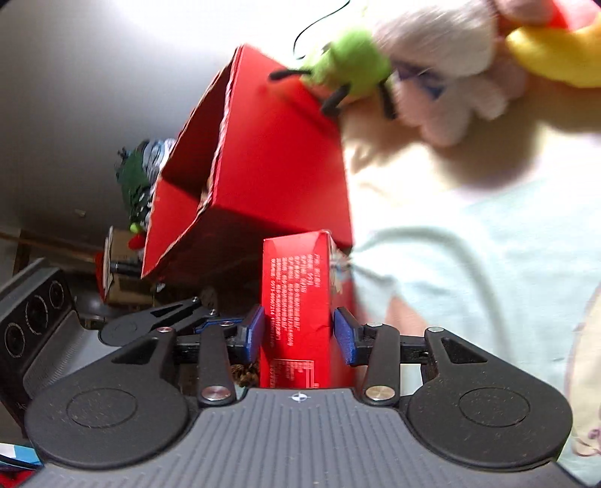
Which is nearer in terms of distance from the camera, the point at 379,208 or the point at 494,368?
the point at 494,368

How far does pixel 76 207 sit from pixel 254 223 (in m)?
1.85

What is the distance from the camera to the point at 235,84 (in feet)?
0.67

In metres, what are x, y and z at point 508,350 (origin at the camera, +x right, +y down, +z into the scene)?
(0.125, 0.064, 0.126)

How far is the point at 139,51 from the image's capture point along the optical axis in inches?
21.45

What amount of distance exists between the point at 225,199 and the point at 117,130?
3.329ft

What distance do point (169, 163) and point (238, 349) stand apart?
1.325 ft

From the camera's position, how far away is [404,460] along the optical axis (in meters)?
0.04

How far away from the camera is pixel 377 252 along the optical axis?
0.22 metres

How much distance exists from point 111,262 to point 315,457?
123.3 cm

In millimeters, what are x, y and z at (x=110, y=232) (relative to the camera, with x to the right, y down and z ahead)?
(-977, -58, 1192)

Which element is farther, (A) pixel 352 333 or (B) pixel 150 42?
(B) pixel 150 42

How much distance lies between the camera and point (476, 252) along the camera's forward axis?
0.16 m

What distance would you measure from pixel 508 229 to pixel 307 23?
1.741 feet

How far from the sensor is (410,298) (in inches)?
7.49

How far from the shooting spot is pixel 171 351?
75mm

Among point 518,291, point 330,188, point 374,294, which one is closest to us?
point 518,291

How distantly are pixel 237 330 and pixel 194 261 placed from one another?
0.18 m

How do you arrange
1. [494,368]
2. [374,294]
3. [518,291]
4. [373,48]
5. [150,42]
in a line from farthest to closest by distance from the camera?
[150,42] > [374,294] > [373,48] > [518,291] > [494,368]

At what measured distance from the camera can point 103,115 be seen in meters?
0.74

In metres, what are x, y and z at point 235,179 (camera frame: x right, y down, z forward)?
(-0.044, -0.043, 0.181)

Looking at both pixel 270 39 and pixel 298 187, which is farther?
pixel 270 39

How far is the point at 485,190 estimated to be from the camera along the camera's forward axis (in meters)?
0.16
